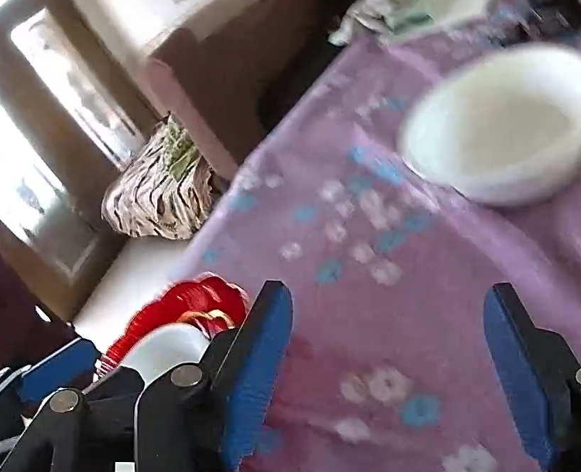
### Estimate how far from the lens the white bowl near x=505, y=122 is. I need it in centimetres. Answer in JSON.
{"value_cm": 30.9}

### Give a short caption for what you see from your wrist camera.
Dishes on a flowered tablecloth

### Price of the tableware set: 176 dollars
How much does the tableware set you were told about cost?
The tableware set costs 176 dollars.

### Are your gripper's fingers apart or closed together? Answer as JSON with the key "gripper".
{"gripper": "apart"}

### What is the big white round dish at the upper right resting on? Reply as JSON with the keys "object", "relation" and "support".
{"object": "white round dish", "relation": "on", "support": "purple flowered tablecloth"}

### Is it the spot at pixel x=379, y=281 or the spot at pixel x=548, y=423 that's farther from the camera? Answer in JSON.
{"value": "spot at pixel x=379, y=281"}

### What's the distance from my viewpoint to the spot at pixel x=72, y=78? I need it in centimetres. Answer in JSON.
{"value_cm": 293.9}

